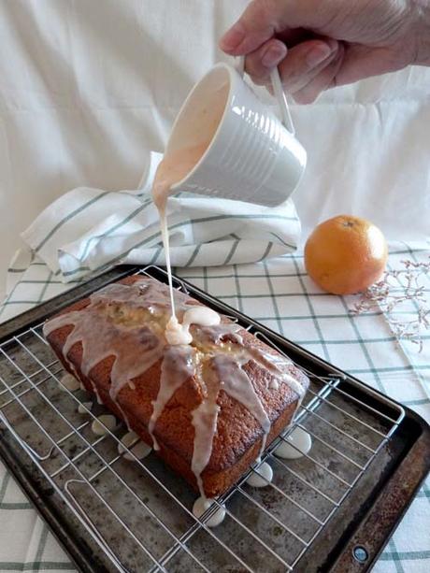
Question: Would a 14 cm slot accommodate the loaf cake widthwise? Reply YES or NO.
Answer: YES

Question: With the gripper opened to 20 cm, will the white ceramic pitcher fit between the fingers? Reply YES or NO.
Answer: YES

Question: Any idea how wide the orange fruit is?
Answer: approximately 8.4 cm

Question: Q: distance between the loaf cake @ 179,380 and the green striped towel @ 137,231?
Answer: approximately 26.9 cm

